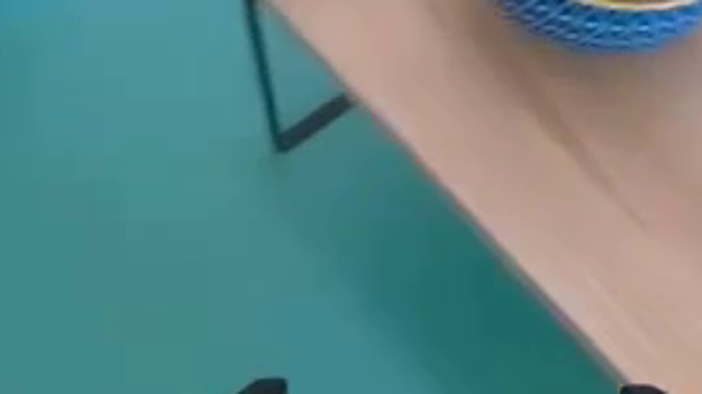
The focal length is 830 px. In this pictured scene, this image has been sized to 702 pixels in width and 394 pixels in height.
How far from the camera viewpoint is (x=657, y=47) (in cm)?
35.7

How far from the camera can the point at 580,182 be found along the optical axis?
328mm

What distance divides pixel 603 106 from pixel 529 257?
77 mm

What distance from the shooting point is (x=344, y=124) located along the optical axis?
0.525m

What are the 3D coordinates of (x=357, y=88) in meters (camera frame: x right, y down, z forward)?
(0.003, -0.045, 0.354)

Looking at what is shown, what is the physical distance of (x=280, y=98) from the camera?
532 mm

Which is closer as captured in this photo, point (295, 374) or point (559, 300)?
point (559, 300)

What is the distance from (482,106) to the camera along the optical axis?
0.347 metres

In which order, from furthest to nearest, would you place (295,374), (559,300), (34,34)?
1. (34,34)
2. (295,374)
3. (559,300)

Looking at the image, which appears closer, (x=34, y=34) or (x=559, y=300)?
(x=559, y=300)

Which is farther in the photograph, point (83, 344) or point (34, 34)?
point (34, 34)

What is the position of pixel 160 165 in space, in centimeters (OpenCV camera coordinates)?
(-11.6, -1.8, 51.1)

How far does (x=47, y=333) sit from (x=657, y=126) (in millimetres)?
336

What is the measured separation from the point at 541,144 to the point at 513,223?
0.038m

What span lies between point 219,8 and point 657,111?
32.4cm

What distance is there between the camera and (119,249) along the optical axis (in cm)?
48.3

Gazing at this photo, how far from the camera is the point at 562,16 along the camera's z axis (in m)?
0.326

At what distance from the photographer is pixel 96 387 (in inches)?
17.43

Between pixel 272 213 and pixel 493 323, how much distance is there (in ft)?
0.476

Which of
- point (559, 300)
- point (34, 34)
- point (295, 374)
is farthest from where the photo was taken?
point (34, 34)

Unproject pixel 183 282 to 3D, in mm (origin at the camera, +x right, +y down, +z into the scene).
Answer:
(-96, 50, 473)

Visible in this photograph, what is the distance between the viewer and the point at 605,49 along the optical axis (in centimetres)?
35.4

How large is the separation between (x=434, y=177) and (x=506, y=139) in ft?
0.112
